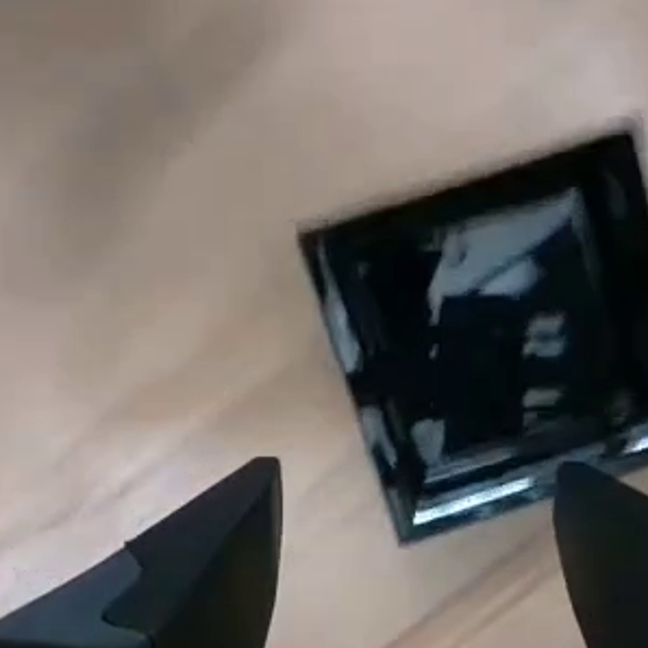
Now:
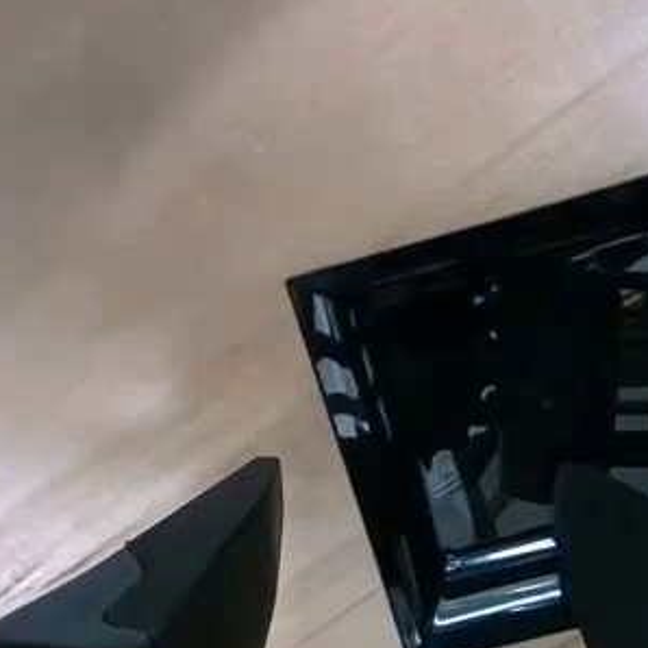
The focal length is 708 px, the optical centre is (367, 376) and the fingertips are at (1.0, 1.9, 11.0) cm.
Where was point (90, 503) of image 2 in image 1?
[136, 436]
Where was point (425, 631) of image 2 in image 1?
[411, 523]
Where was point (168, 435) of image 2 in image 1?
[200, 371]
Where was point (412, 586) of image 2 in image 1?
[403, 488]
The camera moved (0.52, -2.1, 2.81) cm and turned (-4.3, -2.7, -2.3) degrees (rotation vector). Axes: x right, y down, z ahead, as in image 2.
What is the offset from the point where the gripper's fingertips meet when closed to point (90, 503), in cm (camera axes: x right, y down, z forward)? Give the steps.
In image 1: (136, 436)
Lens distortion: small
With the camera's turn undone = (136, 436) rotated by (4.3, 2.7, 2.3) degrees = (172, 374)
Parallax in y = 374 − 503 = -129 px
Pixels from centre = 374 − 376 = -2 px
Depth = (focal length × move down − pixels from centre × move ahead) ÷ parallax = (708 × (-2.1) − (-2) × 2.81) ÷ (-129) = (-1486.8 − (-5.62)) ÷ (-129) = -1481.18 ÷ (-129) = 11.5 cm
Right of the camera = (x − centre x) × depth ÷ focal length = (90 − 367) × 11.5 ÷ 708 = -4.5 cm
Down from the camera = (y − centre y) × depth ÷ focal length = (503 − 376) × 11.5 ÷ 708 = 2.1 cm
From the fingertips = (right, down, depth) − fingertips = (-4.5, 2.1, 11.5) − (1.0, 1.9, 11.0) = (-5.5, 0.2, 0.5) cm
Between the fingers? no
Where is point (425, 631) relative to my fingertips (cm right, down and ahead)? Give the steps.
In image 1: (411, 523)
Lens distortion: small
With the camera's turn undone = (411, 523) rotated by (4.3, 2.7, 2.3) degrees = (439, 471)
Parallax in y = 471 − 631 = -160 px
Pixels from centre = 471 − 376 = 95 px
Depth = (focal length × move down − pixels from centre × move ahead) ÷ parallax = (708 × (-2.1) − 95 × 2.81) ÷ (-160) = (-1486.8 − 266.95) ÷ (-160) = -1753.75 ÷ (-160) = 11.0 cm
Right of the camera = (x − centre x) × depth ÷ focal length = (425 − 367) × 11.0 ÷ 708 = 0.9 cm
Down from the camera = (y − centre y) × depth ÷ focal length = (631 − 376) × 11.0 ÷ 708 = 4.0 cm
From the fingertips = (right, down, depth) − fingertips = (0.9, 4.0, 11.0) − (1.0, 1.9, 11.0) = (-0.1, 2.1, 0.0) cm
Between the fingers? no
